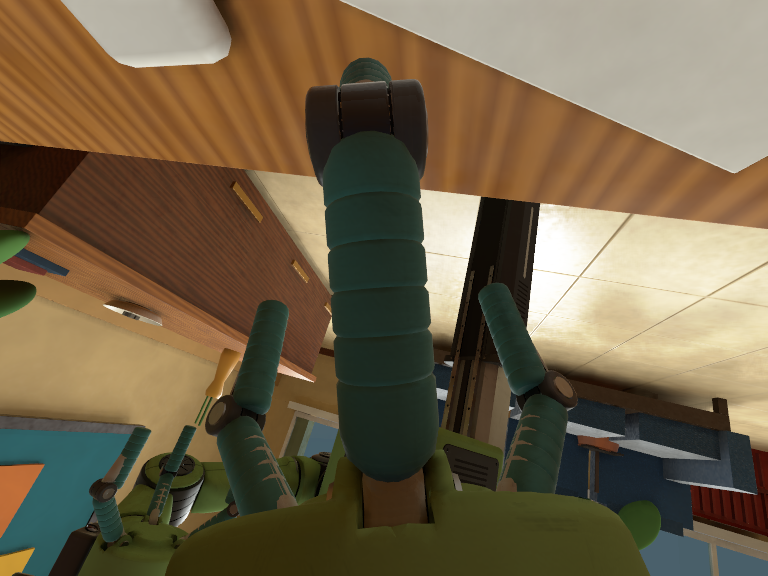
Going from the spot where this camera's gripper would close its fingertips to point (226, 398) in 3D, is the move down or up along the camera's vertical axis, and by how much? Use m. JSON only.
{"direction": "down", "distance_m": 0.054}

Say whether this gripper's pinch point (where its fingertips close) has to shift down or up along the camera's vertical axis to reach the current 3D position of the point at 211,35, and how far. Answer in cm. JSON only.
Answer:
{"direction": "up", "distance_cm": 13.8}

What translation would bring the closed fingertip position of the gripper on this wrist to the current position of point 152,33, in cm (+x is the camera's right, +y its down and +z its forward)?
(-13.9, -14.0, 7.1)

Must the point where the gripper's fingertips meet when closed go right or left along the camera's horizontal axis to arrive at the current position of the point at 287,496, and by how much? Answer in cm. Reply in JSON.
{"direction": "left", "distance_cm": 2.4}

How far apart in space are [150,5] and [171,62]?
0.037 metres

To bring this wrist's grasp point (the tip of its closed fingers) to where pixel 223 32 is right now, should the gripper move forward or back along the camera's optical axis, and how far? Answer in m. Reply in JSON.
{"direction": "forward", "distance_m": 0.074}

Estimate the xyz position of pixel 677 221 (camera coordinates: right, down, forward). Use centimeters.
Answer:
(117.8, -26.7, 133.6)

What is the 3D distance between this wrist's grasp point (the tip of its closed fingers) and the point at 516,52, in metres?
0.142

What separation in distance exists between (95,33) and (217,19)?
0.284ft

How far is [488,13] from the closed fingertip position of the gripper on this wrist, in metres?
0.139

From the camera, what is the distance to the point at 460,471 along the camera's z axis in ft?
1.548

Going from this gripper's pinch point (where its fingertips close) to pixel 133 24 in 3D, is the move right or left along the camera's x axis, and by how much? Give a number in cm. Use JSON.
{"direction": "left", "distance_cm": 15.0}

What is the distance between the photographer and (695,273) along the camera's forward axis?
5.198 feet

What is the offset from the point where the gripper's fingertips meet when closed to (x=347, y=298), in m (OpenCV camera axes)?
(-0.003, 0.016, -0.090)

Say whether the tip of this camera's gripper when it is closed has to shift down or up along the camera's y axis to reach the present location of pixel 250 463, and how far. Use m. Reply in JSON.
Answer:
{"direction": "down", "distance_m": 0.066}

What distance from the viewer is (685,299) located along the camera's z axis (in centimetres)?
179.1

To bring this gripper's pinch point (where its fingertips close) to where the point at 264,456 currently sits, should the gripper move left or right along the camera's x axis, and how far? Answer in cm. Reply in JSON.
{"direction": "left", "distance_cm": 3.4}

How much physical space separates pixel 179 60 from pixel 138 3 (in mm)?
32

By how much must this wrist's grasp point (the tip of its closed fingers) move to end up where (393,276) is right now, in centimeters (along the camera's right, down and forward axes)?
(0.3, 1.4, -9.1)

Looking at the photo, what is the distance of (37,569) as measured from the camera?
2.619 meters
